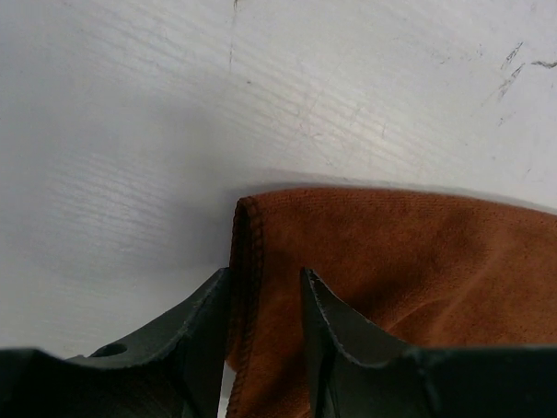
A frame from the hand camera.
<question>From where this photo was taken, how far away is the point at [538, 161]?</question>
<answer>17.7 centimeters</answer>
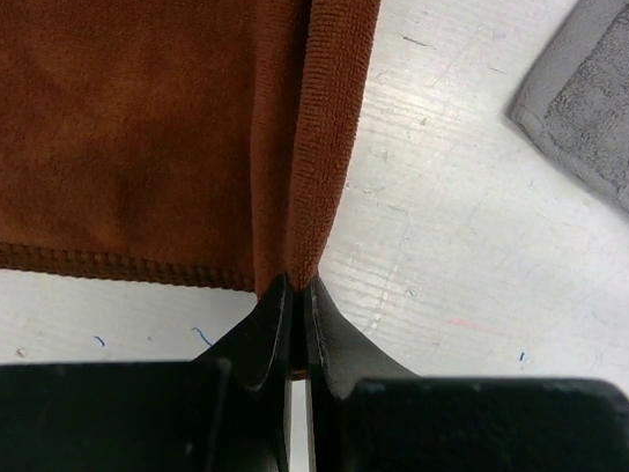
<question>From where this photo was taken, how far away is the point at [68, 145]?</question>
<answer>15.8 centimeters</answer>
